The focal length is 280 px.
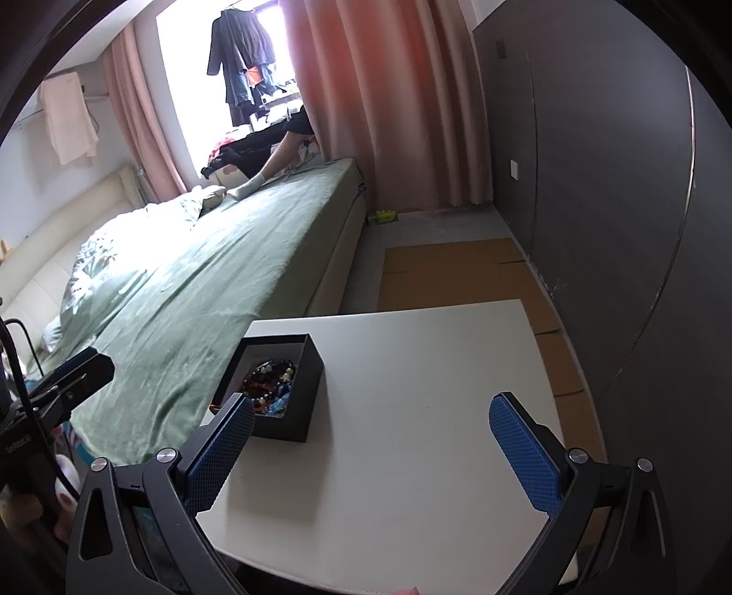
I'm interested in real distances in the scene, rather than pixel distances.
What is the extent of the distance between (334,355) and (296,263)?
0.384 m

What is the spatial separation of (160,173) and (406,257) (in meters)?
1.954

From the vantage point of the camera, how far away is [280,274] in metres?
0.601

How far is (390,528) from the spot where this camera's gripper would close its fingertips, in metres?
0.165

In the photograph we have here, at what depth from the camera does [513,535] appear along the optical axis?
0.523 ft

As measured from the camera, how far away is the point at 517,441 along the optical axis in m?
0.078

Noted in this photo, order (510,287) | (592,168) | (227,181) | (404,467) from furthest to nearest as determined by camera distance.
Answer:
(227,181) > (510,287) > (592,168) > (404,467)

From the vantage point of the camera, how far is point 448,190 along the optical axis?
150.8 centimetres

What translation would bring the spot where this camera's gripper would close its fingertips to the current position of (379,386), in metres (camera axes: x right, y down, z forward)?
(0.009, 0.046, 0.188)

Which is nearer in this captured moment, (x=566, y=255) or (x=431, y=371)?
(x=431, y=371)

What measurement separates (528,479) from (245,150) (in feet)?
6.919

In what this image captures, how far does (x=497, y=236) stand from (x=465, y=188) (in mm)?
399

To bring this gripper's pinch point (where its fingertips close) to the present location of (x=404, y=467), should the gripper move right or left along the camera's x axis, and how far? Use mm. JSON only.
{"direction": "right", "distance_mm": 31}

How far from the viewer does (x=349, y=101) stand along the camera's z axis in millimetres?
1229

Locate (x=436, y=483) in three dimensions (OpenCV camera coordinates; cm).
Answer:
(6.0, 15.3, 21.9)

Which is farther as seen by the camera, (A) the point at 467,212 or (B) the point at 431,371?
(A) the point at 467,212

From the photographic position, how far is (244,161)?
1572 millimetres

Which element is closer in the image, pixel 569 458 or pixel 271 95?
pixel 569 458

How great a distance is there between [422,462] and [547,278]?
979 mm

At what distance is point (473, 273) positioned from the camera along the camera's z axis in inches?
44.54

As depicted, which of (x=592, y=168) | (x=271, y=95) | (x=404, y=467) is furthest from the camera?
(x=271, y=95)

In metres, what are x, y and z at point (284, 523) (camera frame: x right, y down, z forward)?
(-0.083, 0.202, 0.209)

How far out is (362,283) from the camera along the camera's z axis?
1244 millimetres

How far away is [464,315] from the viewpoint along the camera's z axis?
36.6cm

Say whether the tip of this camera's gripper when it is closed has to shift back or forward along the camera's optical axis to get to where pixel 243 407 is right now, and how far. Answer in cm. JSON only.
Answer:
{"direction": "back", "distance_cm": 3.4}

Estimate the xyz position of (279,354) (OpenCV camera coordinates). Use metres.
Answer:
(-0.116, 0.051, 0.346)

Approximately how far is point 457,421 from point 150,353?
587mm
